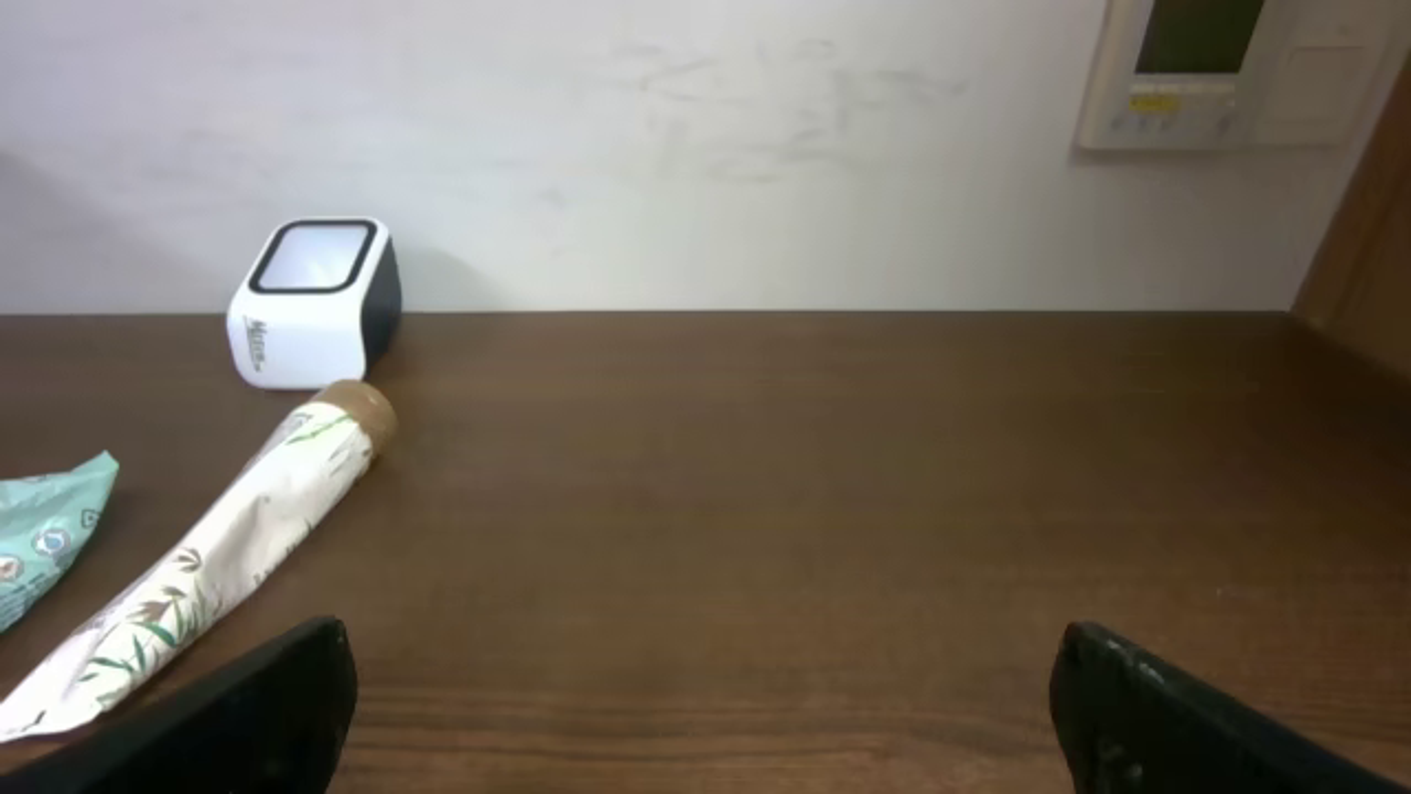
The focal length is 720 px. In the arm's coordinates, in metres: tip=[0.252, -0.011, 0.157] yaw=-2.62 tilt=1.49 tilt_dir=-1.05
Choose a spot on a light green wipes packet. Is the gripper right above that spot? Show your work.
Light green wipes packet: at (51, 506)
Going straight down, the gripper lands: below the picture
Error right in the picture ≈ -0.304 m
Error up in the picture ≈ 0.199 m
Picture right, in the arm's axes = (cos(yaw), sin(yaw)) = (cos(-2.62), sin(-2.62)) = (-0.867, -0.498)
Picture up, in the arm's axes = (-sin(yaw), cos(yaw)) = (0.498, -0.867)
Move = error right × picture right + error up × picture up = -0.304 × (-0.867, -0.498) + 0.199 × (0.498, -0.867) = (0.363, -0.021) m
New position = tip + move = (0.252, -0.011) + (0.363, -0.021) = (0.615, -0.032) m
Length of the move = √(0.363² + (-0.021)²) = 0.364 m
Lined up (within 0.02 m)? 0.364 ≥ 0.02, so no
